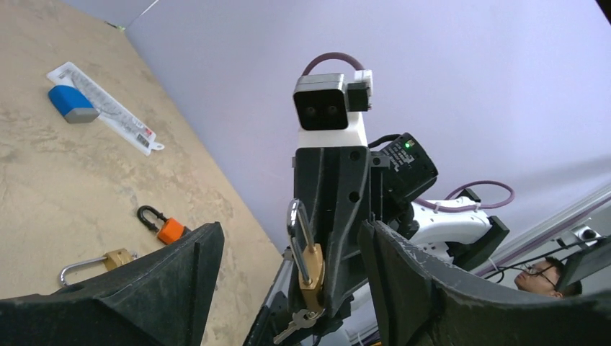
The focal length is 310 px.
Find out if pixel 323,81 is farther than 50 cm from the camera
Yes or no?
no

Pixel 84,42: how much farther than pixel 47,213?
26.4 cm

What's the depth of the white card at 107,111 in this frame?
51.0 cm

Given pixel 465,256 and pixel 84,178, return the one farther from the camera.
pixel 465,256

Taking depth into account, what's the distance between pixel 94,187 and the white card at 107,111?
17.8 cm

Which is nearer to us in this shot, pixel 507,220 or pixel 94,187?
pixel 94,187

